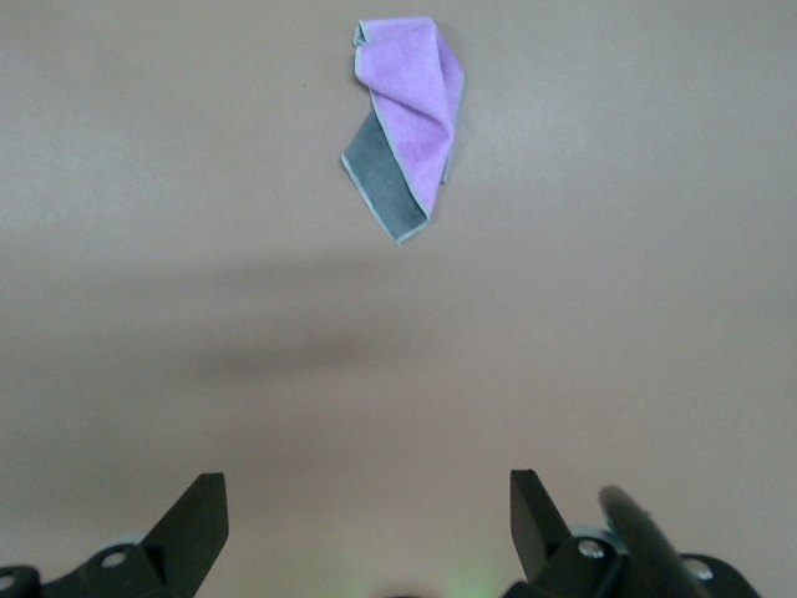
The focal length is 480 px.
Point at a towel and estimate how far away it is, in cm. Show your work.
Location: (396, 161)
Edges: (363, 125), (453, 134)
Span in pixels = √((453 - 363)² + (134 - 125)²) = 90 px
Actual span ≈ 9.9 cm
Distance from the camera = focal length · actual span / span in pixels = 480 · 9.9 / 90 = 52.8 cm
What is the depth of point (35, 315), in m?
0.583
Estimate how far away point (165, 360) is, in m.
0.594
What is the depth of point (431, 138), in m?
0.517
